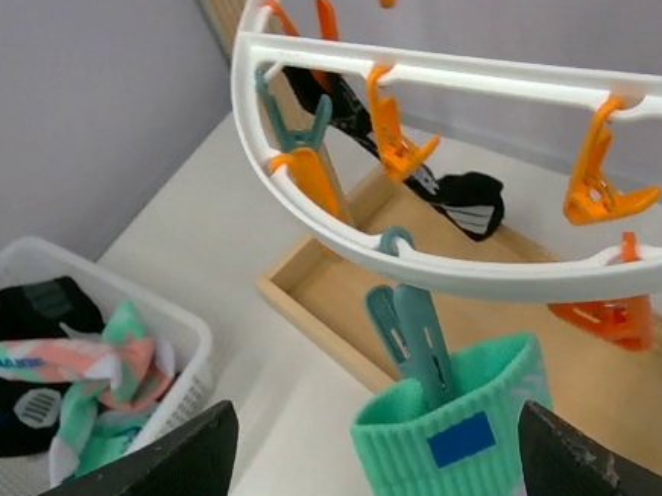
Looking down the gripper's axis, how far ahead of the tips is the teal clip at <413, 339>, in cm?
The teal clip at <413, 339>: 5.8 centimeters.

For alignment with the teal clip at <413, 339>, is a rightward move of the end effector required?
yes

